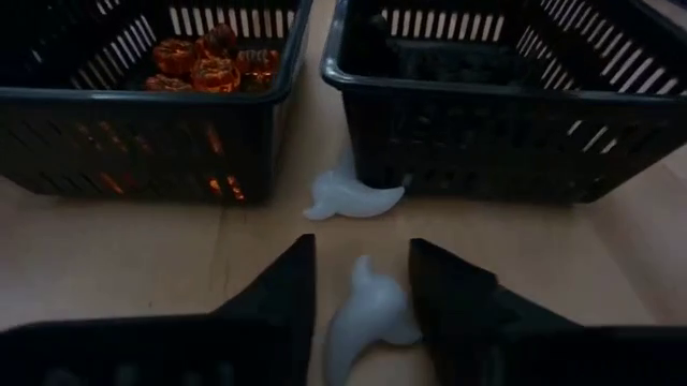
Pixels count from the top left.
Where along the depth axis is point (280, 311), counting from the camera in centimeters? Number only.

6.2

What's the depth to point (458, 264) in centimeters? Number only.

8.7

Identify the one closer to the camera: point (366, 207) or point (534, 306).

point (534, 306)

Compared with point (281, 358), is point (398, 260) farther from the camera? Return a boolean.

true

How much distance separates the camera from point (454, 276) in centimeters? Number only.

8.2

